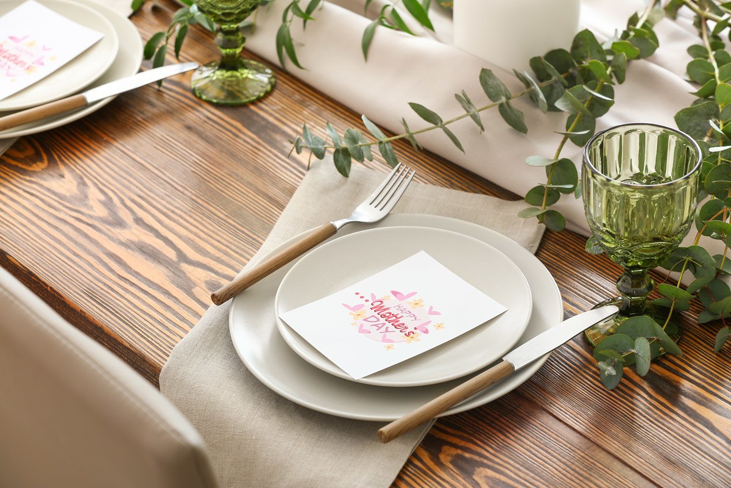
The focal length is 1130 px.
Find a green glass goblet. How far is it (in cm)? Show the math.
Position in the image: (639, 207)
Endpoints: (613, 332), (650, 124)
Span in pixels = √((650 - 613)² + (332 - 124)²) = 211 px
Actual span ≈ 16.6 cm
Depth = focal length × actual span / span in pixels = 1130 × 16.6 / 211 = 88.9 cm
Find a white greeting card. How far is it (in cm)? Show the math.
Position in the image: (391, 315)
Endpoints: (300, 334), (486, 294)
Span in pixels = √((486 - 300)² + (334 - 294)²) = 190 px
Actual span ≈ 15.5 cm
Depth = focal length × actual span / span in pixels = 1130 × 15.5 / 190 = 92.2 cm
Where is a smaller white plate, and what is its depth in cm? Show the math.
Position in the image: (388, 253)
Endpoints: (281, 283), (529, 312)
Span in pixels = √((529 - 281)² + (312 - 283)²) = 250 px
Actual span ≈ 20.9 cm
Depth = focal length × actual span / span in pixels = 1130 × 20.9 / 250 = 94.5 cm
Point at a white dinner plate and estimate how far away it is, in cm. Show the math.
Position in the image: (377, 398)
Endpoints: (246, 366), (559, 301)
Span in pixels = √((559 - 246)² + (366 - 301)²) = 320 px
Actual span ≈ 25.3 cm
Depth = focal length × actual span / span in pixels = 1130 × 25.3 / 320 = 89.3 cm
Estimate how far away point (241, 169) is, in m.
1.142
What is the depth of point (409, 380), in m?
0.852
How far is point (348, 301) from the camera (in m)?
0.933
